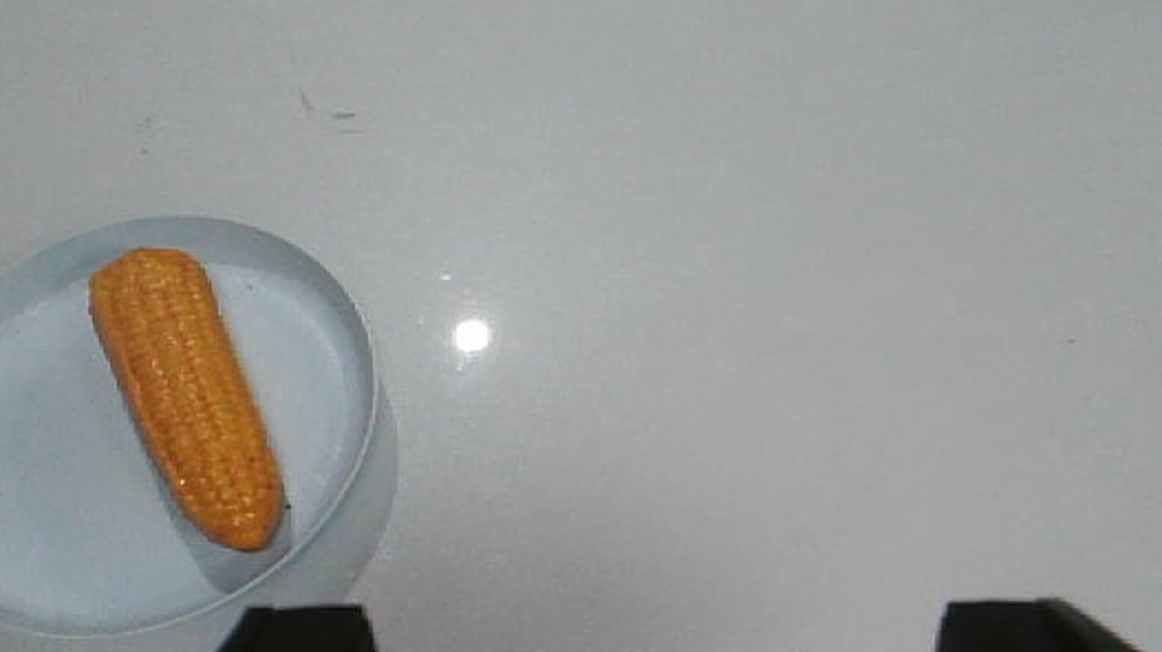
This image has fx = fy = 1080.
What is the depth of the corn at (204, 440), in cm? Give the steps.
Real size: about 12.8 cm
Endpoints: (132, 251), (246, 550)
Size in the image = sqrt((246 - 132)^2 + (550 - 251)^2) = 320 px
Distance = focal length * real size / size in the image = 1080 * 12.8 / 320 = 43.2 cm
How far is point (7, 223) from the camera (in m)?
0.488
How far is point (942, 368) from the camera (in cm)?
46.3
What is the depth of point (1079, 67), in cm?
54.5
